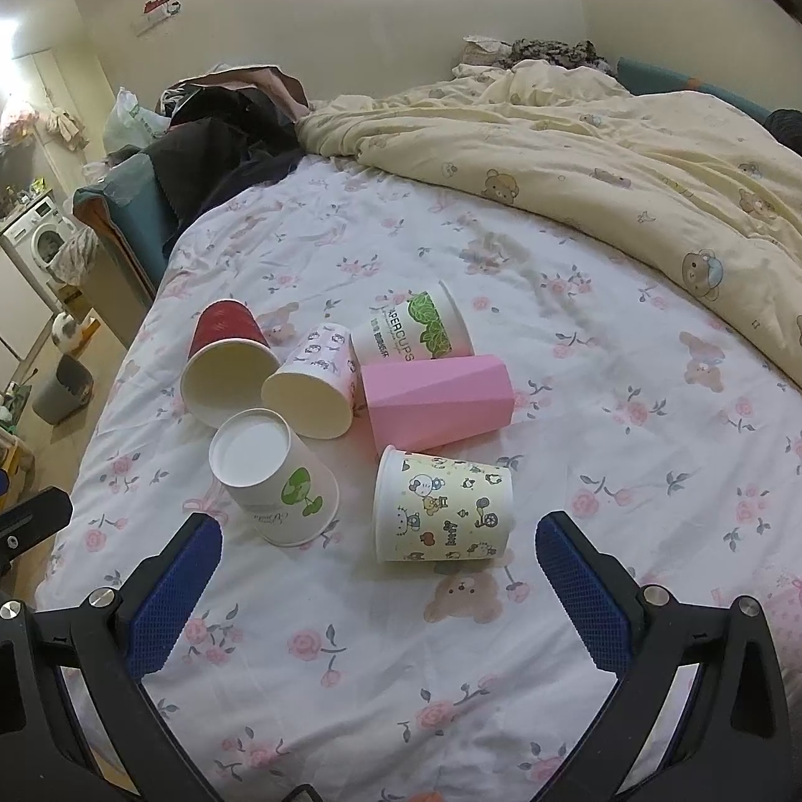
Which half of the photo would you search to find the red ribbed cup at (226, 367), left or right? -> Left.
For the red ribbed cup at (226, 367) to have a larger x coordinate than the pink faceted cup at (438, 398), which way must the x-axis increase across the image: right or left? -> Left.
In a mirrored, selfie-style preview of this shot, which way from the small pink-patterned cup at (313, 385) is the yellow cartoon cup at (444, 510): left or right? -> Left.
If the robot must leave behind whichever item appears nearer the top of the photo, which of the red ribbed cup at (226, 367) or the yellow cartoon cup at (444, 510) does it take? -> The yellow cartoon cup.
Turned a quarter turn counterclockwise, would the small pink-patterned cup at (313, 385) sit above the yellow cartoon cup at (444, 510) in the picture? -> No.
